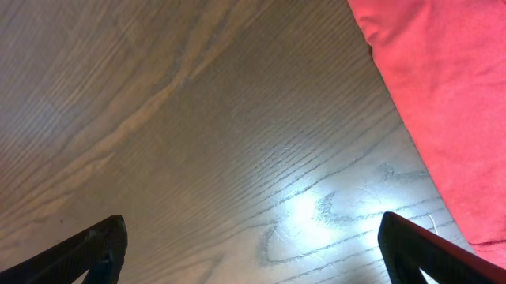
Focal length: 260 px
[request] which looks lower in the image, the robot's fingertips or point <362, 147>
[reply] the robot's fingertips
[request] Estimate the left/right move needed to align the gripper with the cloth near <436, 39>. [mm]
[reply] 146 millimeters right
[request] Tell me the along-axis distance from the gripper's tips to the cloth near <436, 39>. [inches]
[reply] 5.7 inches
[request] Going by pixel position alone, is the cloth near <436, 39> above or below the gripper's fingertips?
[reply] above
